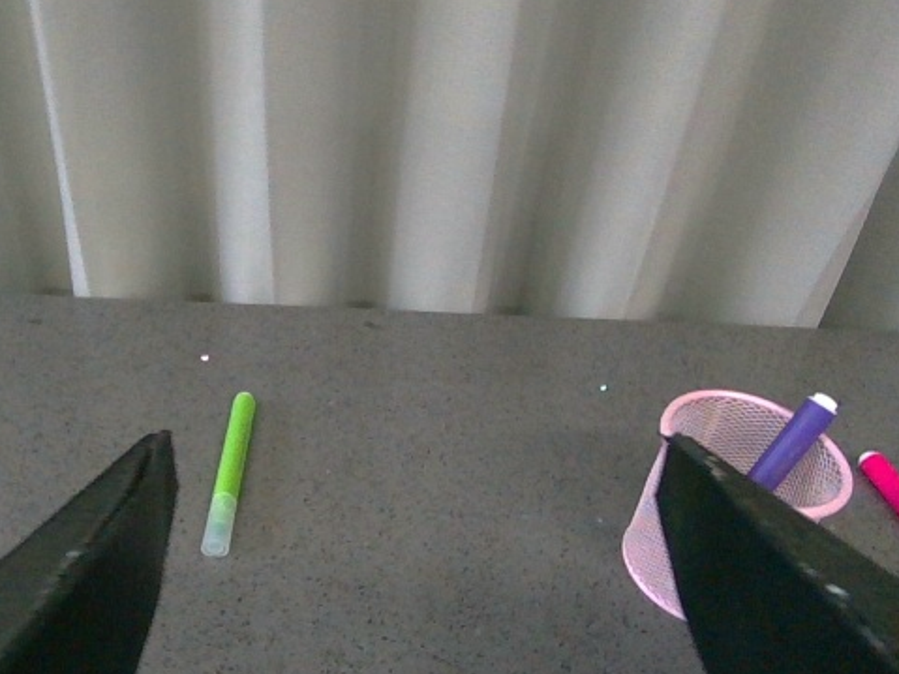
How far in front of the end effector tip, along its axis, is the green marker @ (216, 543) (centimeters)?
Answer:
22.1 cm.
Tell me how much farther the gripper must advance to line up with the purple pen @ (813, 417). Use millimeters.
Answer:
223 mm.
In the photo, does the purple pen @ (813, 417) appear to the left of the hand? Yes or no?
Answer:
No.
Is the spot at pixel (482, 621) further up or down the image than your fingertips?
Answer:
Down.
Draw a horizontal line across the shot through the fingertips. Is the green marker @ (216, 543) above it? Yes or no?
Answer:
No.
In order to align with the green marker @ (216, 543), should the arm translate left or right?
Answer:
Left.
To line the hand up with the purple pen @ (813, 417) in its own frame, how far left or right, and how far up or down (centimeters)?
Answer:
Right by 23.3 cm / down by 17.1 cm.
